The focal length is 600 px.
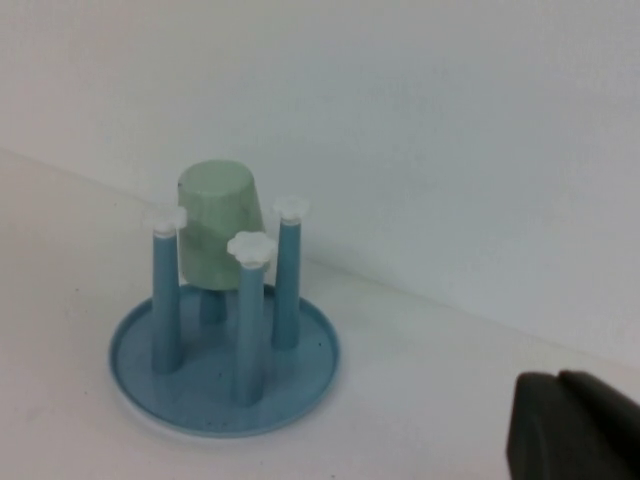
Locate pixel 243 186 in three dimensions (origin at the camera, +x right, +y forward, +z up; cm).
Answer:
(-4.7, 41.2, 4.2)

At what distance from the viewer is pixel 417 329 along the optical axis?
1.740 ft

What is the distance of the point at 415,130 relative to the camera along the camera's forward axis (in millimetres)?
502

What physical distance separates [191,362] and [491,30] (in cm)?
33.3

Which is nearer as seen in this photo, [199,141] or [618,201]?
[618,201]

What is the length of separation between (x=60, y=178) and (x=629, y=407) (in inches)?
26.92

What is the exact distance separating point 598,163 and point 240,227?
0.268 m

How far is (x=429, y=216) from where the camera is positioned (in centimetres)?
53.4

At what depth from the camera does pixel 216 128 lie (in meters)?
0.598

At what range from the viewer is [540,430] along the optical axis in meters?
0.094

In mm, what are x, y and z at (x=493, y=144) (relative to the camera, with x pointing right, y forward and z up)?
(143, 478, 81)

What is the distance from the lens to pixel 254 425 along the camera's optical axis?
422 mm

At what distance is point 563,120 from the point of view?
44.7cm

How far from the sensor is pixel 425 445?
0.426 m

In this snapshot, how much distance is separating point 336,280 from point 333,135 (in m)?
0.137

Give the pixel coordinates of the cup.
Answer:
(215,225)
